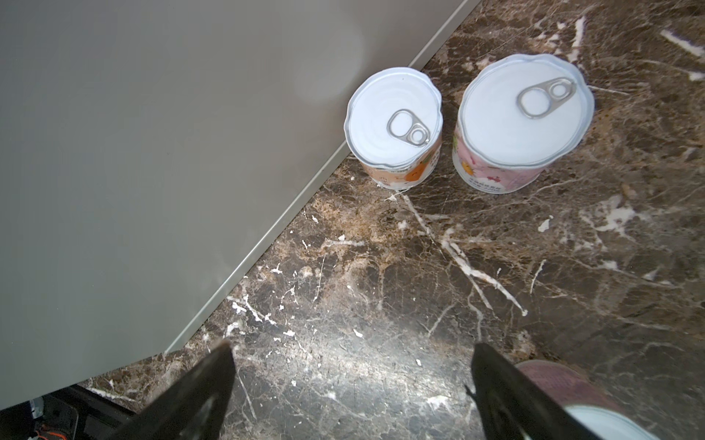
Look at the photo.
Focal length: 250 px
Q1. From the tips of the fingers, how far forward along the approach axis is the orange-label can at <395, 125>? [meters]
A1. About 0.132 m.

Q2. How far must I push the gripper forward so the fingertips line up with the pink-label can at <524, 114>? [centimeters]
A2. About 10.8 cm.

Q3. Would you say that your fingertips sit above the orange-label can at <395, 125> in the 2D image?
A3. No.

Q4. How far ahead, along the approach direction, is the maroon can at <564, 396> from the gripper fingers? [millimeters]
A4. About 21 mm.

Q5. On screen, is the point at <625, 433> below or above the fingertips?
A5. Below.

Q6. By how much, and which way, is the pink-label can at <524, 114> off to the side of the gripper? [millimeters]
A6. 113 mm right.

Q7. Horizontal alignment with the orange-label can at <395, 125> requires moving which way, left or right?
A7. Right.

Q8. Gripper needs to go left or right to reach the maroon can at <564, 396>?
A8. Right.

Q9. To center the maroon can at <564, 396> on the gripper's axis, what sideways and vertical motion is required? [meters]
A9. 0.125 m right / 0.065 m down.

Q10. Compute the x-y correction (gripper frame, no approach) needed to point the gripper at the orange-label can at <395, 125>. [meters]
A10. 0.035 m right / 0.062 m up.

